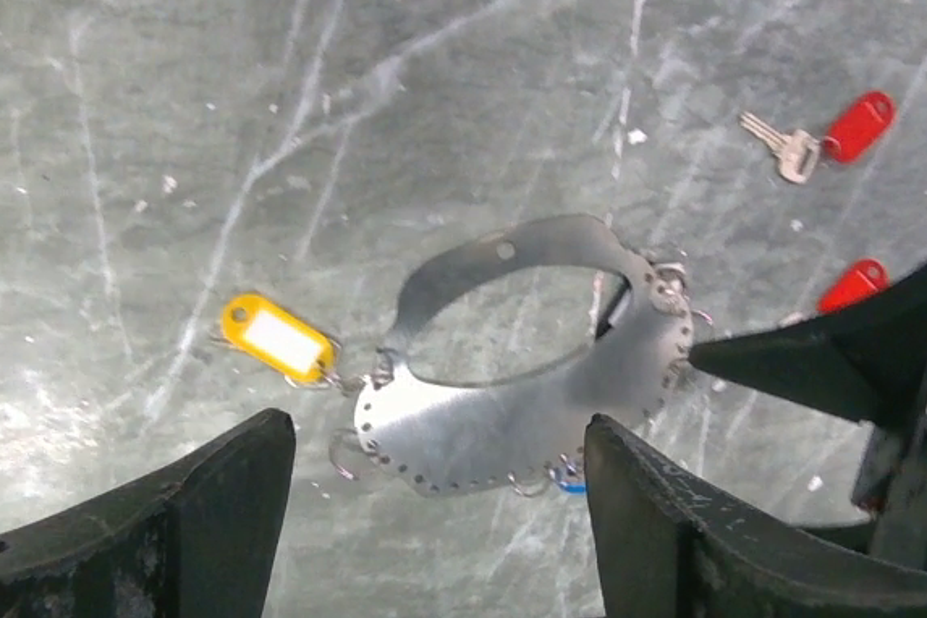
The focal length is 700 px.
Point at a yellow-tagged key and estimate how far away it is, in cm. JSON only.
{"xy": [262, 329], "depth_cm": 28.5}
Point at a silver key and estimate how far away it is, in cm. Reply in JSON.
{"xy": [791, 146], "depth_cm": 35.8}
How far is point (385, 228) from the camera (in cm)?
29.5
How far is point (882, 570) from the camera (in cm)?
6.8
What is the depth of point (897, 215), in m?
0.395
